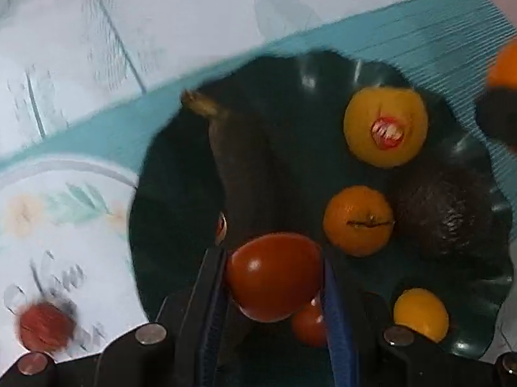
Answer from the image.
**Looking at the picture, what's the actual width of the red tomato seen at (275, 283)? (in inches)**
Roughly 1.1 in.

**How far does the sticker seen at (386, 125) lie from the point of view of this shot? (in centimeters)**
Roughly 21.5 cm.

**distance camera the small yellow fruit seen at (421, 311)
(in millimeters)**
The depth is 193 mm.

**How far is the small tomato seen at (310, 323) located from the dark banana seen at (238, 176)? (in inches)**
3.4 in or so.

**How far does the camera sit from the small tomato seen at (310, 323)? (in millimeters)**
It's about 186 mm away.

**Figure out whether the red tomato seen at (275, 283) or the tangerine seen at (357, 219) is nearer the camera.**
That would be the red tomato.

